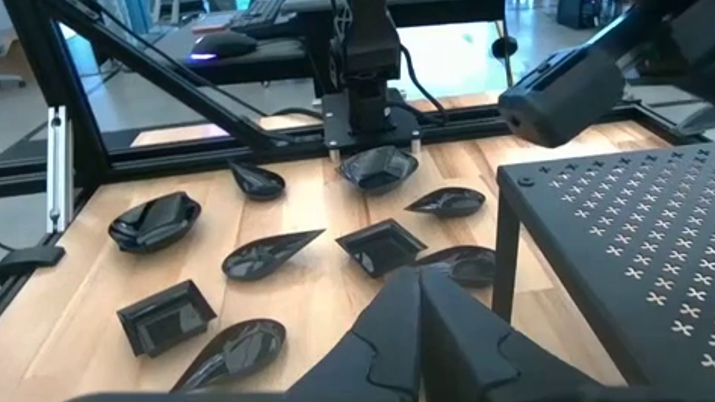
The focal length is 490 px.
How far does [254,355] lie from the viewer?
34.7 centimetres

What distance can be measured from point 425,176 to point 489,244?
0.15 m

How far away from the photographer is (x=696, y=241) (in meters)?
0.21

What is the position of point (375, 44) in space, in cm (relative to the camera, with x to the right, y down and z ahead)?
(2.2, -18.2, 57.4)

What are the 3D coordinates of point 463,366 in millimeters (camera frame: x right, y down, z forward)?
(15, 24, 69)

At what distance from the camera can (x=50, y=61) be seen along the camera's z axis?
0.56m

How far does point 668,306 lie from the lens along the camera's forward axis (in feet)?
0.59

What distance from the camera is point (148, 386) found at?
34.6 cm

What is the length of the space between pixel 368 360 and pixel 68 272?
1.644ft

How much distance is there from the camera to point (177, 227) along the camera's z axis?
0.50 metres

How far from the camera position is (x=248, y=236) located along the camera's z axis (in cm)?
50.0

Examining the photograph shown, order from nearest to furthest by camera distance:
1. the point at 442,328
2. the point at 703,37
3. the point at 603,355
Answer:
the point at 442,328, the point at 703,37, the point at 603,355

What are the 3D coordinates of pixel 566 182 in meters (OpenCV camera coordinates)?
(0.114, -0.010, 0.265)

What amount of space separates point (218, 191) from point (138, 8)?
13.112ft

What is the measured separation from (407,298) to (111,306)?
0.41 m

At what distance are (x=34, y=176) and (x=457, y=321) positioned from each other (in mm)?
717

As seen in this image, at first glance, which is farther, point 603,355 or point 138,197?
point 138,197

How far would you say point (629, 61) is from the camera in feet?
0.59

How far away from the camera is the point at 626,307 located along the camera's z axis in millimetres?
180

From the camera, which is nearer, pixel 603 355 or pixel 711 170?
pixel 711 170

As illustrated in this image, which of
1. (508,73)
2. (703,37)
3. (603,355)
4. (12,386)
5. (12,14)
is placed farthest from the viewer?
(508,73)

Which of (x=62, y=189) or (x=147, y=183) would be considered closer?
(x=62, y=189)

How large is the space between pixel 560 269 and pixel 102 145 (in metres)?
0.59
